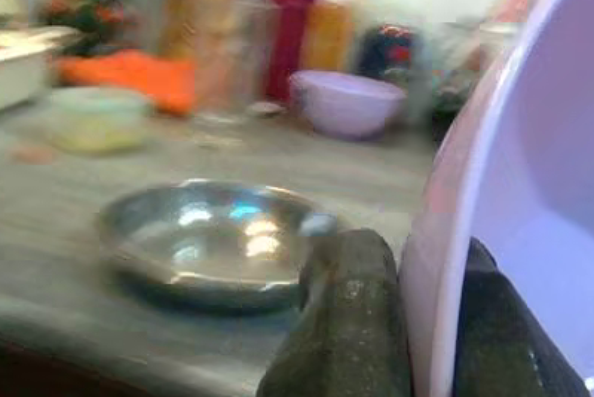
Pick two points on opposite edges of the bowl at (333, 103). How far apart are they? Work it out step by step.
Real size ≈ 12.6 cm
Endpoints: (292, 97), (393, 114)
Size in pixels = √((393 − 292)² + (114 − 97)²) = 102 px
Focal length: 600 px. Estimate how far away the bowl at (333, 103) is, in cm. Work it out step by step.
Distance from the camera = focal length × real size / size in pixels = 600 × 12.6 / 102 = 74.1 cm
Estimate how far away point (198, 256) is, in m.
0.382
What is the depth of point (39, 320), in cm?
30.2
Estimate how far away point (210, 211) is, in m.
0.409
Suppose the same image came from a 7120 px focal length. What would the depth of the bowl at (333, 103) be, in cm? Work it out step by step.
Distance from the camera = focal length × real size / size in pixels = 7120 × 12.6 / 102 = 879.5 cm
